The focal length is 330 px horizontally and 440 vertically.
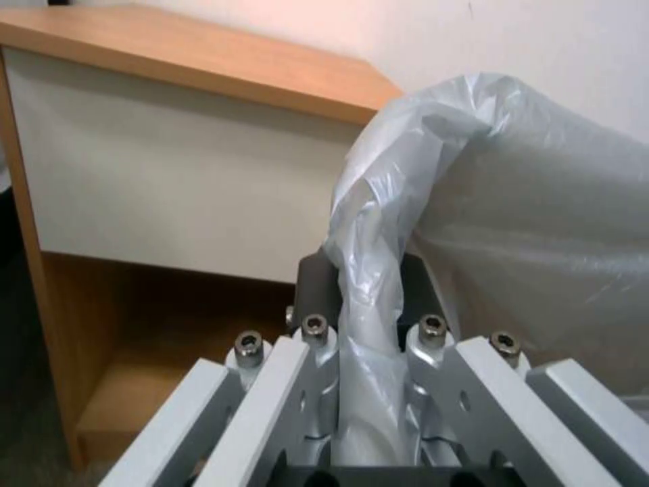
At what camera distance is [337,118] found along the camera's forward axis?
0.283 m

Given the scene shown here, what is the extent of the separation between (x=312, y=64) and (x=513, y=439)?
16.00 inches

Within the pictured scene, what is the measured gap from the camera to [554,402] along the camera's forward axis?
0.253 feet

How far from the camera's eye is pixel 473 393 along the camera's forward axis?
77 millimetres

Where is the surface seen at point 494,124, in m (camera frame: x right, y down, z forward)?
(0.051, -0.026, 0.099)

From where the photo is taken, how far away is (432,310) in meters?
0.106

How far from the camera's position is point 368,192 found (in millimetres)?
105

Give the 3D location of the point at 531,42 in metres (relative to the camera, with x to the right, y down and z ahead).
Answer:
(0.390, -0.281, 0.617)

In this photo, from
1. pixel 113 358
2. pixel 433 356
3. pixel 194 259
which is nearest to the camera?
pixel 433 356

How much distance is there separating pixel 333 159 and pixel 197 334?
39.2cm

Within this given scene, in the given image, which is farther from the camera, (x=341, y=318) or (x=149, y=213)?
(x=149, y=213)

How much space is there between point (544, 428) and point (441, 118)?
67 mm

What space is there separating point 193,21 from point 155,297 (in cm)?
36.7

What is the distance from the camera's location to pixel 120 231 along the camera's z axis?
31.8 cm

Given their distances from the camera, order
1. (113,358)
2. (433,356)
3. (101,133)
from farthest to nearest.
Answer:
(113,358), (101,133), (433,356)

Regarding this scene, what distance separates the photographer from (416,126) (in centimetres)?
10.1

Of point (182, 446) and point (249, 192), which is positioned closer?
point (182, 446)

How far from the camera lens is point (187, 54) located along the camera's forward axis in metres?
0.293

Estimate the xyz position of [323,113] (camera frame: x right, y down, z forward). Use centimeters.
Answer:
(-0.2, -8.1, 27.9)

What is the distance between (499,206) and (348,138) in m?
0.200

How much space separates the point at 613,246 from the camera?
4.91 inches

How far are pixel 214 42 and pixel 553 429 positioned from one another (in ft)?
1.381

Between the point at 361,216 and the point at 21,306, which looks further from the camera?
the point at 21,306
